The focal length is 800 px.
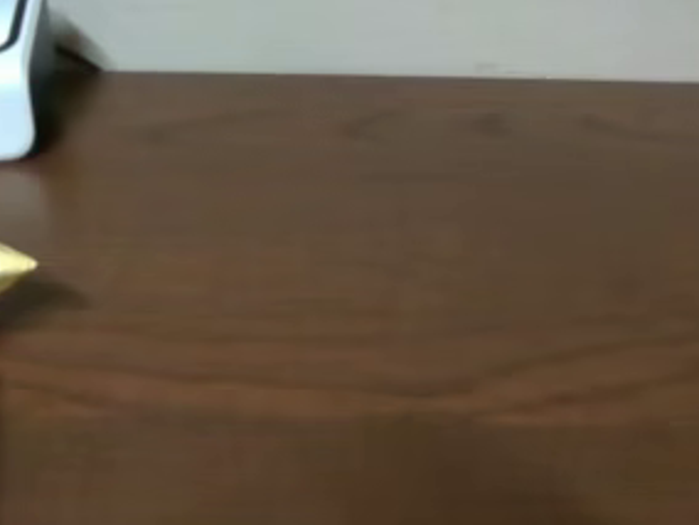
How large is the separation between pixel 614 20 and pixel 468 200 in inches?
8.36

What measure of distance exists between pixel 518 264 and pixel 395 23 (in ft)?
0.800

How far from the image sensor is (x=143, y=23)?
0.570 metres

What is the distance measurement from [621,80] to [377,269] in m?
0.297

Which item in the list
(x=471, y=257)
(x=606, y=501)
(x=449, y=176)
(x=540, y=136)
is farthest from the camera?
(x=540, y=136)

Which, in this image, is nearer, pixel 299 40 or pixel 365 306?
pixel 365 306

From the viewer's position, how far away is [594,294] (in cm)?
38.1

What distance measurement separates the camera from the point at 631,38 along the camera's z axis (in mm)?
562

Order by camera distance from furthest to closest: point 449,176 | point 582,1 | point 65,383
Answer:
point 582,1 → point 449,176 → point 65,383

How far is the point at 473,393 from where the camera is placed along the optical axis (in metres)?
0.330

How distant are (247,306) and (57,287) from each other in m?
0.094

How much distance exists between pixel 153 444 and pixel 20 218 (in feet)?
0.614

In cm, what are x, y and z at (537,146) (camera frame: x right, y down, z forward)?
(11.9, -7.3, 50.0)

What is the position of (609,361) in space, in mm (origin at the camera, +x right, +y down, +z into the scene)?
(111, 41, 345)

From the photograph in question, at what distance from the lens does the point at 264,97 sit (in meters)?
0.555

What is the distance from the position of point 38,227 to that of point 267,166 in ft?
0.440

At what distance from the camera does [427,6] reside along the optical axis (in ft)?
1.820

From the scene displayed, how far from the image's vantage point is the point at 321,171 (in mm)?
473

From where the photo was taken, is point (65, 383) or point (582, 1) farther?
point (582, 1)

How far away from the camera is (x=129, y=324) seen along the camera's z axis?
0.363 m

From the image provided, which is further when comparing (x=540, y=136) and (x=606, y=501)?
(x=540, y=136)

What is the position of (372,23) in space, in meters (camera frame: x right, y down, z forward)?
(0.017, -0.172, 0.564)

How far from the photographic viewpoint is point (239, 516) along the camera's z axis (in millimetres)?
282
